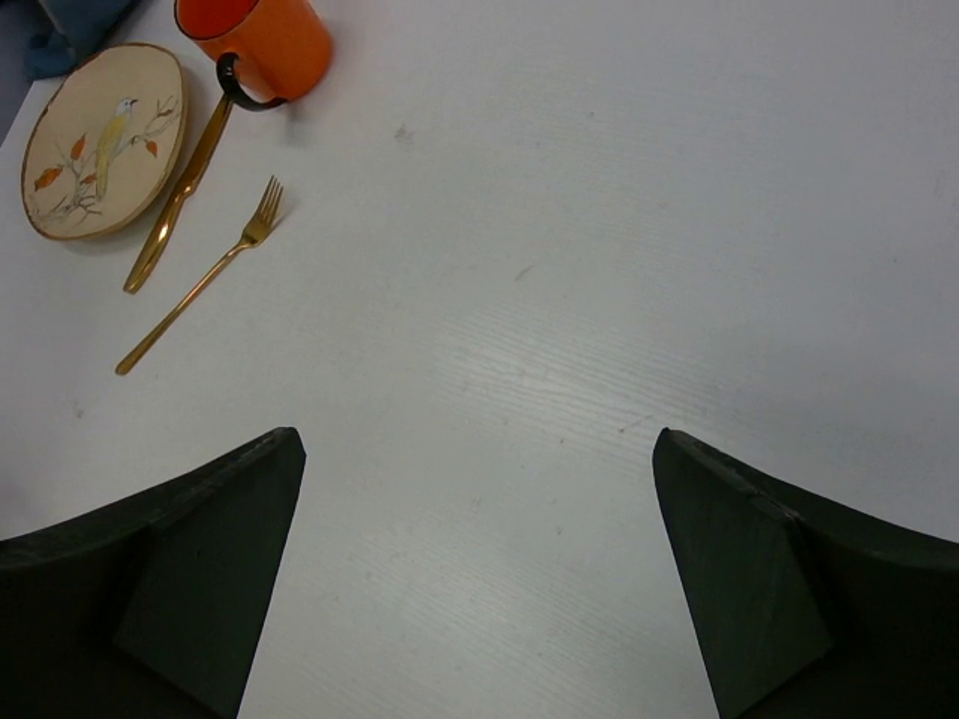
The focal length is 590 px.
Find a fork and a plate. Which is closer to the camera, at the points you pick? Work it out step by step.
Fork: pixel (258, 228), depth ≈ 46.9 cm
Plate: pixel (105, 143), depth ≈ 54.8 cm
Compare the depths: 46.9 < 54.8
Answer: fork
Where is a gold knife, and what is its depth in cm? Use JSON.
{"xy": [185, 187], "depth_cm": 50.7}
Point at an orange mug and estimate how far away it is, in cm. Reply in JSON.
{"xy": [271, 45], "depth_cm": 43.6}
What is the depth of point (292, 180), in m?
0.471
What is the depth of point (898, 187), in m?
0.319
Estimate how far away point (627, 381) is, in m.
0.342
